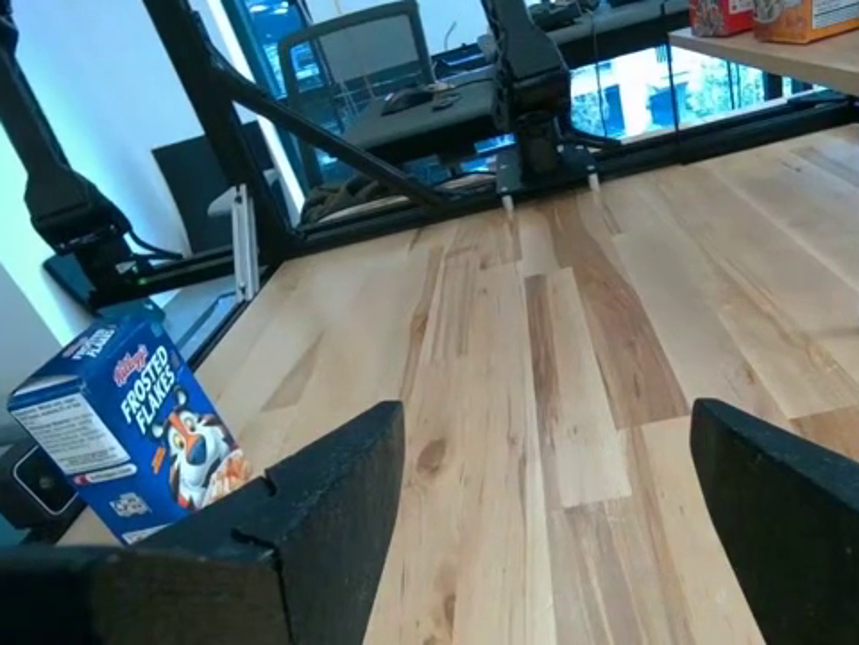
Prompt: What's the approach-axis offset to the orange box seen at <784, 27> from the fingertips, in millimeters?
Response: About 360 mm.

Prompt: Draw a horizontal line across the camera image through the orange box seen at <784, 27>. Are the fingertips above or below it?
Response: Below.

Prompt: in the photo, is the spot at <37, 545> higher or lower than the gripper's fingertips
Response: Lower.

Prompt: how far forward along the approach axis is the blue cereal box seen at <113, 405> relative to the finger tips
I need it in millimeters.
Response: About 154 mm.

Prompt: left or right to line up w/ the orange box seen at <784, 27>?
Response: Right.

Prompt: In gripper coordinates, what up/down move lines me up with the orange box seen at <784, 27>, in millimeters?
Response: 108 mm up.

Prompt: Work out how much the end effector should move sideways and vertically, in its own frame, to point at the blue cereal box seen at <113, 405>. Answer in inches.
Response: 7.9 in left, 3.2 in down.

